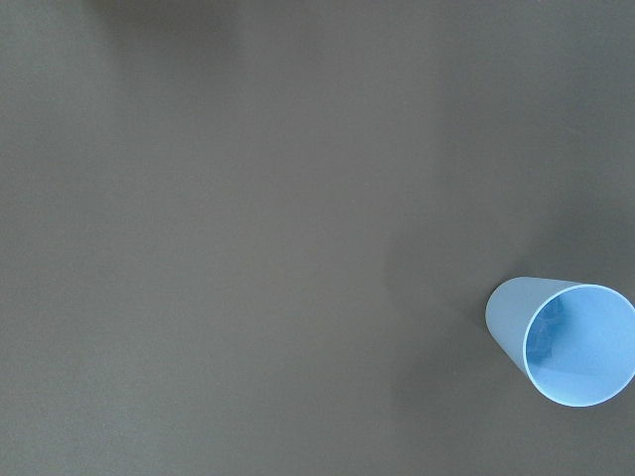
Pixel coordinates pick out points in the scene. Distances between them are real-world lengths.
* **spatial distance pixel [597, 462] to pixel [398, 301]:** 21.6 cm
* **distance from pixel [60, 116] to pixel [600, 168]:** 40.1 cm
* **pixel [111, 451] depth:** 35.1 cm
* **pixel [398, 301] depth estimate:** 35.3 cm
